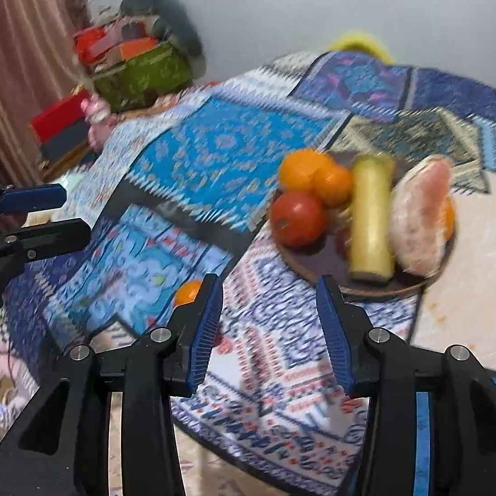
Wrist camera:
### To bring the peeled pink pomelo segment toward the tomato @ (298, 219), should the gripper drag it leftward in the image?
yes

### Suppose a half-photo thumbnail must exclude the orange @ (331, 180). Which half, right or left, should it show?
left

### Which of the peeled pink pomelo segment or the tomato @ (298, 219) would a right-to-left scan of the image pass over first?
the peeled pink pomelo segment

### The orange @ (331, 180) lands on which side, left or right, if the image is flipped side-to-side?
left

